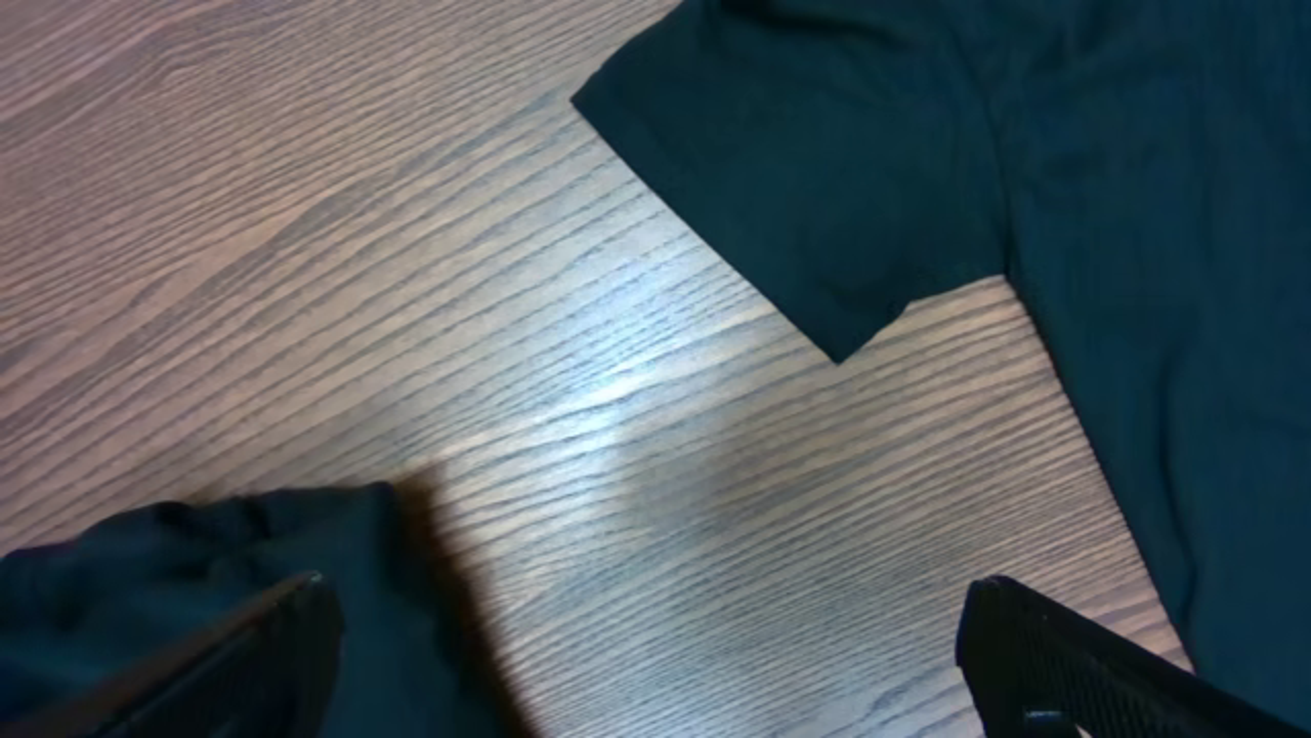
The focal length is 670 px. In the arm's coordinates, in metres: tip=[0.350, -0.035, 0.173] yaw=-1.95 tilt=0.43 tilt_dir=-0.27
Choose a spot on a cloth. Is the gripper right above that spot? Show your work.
Cloth: pixel (107, 595)
Spot straight below the gripper: (672, 449)
Offset right in the picture ≈ -0.230 m
Offset up in the picture ≈ -0.061 m
Picture right, in the arm's axes = (cos(yaw), sin(yaw)) = (cos(-1.95), sin(-1.95)) = (-0.370, -0.929)
Picture up, in the arm's axes = (-sin(yaw), cos(yaw)) = (0.929, -0.370)
Move = offset right × picture right + offset up × picture up = -0.230 × (-0.370, -0.929) + (-0.061) × (0.929, -0.370) = (0.028, 0.236) m
Goal = tip + move = (0.350, -0.035) + (0.028, 0.236) = (0.378, 0.201) m
Length of the move = √(0.028² + 0.236²) = 0.238 m
Lined up (within 0.02 m)? 0.238 ≥ 0.02, so no
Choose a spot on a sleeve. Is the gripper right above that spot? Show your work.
Sleeve: pixel (789, 111)
Spot straight below the gripper: (672, 449)
Offset right in the picture ≈ 0.047 m
Offset up in the picture ≈ 0.139 m
Picture right, in the arm's axes = (cos(yaw), sin(yaw)) = (cos(-1.95), sin(-1.95)) = (-0.370, -0.929)
Picture up, in the arm's axes = (-sin(yaw), cos(yaw)) = (0.929, -0.370)
Move = offset right × picture right + offset up × picture up = 0.047 × (-0.370, -0.929) + 0.139 × (0.929, -0.370) = (0.112, -0.095) m
Goal = tip + move = (0.350, -0.035) + (0.112, -0.095) = (0.462, -0.130) m
Length of the move = √(0.112² + (-0.095)²) = 0.147 m
Lined up (within 0.02 m)? 0.147 ≥ 0.02, so no
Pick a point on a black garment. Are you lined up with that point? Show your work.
Black garment: pixel (904, 146)
Spot straight below the gripper: (672, 449)
Offset right in the picture ≈ 0.093 m
Offset up in the picture ≈ 0.125 m
Picture right, in the arm's axes = (cos(yaw), sin(yaw)) = (cos(-1.95), sin(-1.95)) = (-0.370, -0.929)
Picture up, in the arm's axes = (-sin(yaw), cos(yaw)) = (0.929, -0.370)
Move = offset right × picture right + offset up × picture up = 0.093 × (-0.370, -0.929) + 0.125 × (0.929, -0.370) = (0.082, -0.133) m
Goal = tip + move = (0.350, -0.035) + (0.082, -0.133) = (0.432, -0.168) m
Length of the move = √(0.082² + (-0.133)²) = 0.156 m
Lined up (within 0.02 m)? 0.156 ≥ 0.02, so no
